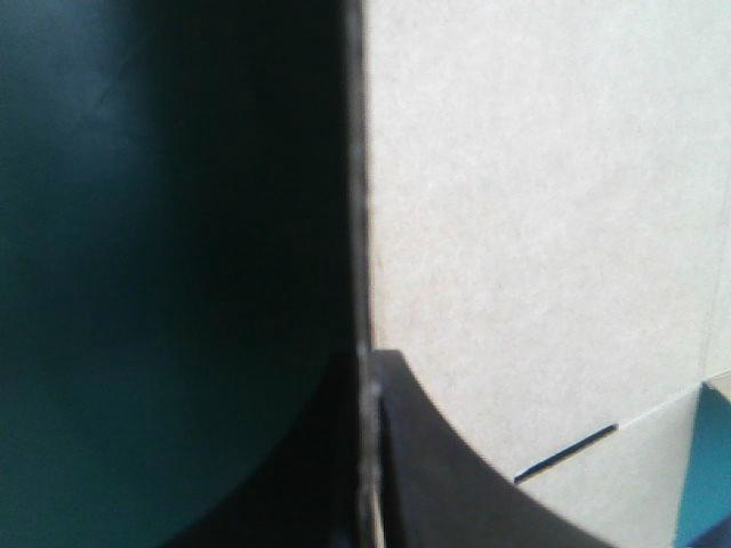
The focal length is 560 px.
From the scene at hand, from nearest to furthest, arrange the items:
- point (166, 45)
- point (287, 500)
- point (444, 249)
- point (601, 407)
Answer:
point (287, 500), point (166, 45), point (444, 249), point (601, 407)

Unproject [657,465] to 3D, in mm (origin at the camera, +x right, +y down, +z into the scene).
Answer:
(144, 107, 278)

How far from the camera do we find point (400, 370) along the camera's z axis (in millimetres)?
106

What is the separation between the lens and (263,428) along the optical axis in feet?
0.546

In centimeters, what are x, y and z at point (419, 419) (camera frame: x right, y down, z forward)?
(0.9, 2.7, 8.8)

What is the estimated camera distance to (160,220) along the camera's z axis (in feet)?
0.450

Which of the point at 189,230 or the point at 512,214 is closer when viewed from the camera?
the point at 189,230

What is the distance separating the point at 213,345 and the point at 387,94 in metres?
0.084

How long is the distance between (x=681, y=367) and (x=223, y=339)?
217 mm

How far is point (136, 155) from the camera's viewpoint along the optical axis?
131 millimetres

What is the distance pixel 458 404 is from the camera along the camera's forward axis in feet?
0.664

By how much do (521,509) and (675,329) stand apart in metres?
0.224

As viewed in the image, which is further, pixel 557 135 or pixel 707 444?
pixel 707 444

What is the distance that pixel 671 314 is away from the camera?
0.813 ft

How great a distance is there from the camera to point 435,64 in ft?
0.528

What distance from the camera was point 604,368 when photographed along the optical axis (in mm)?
237

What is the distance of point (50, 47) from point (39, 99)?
11mm

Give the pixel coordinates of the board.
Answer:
(364, 228)

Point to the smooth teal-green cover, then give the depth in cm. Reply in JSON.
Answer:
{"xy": [137, 285], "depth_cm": 13.9}
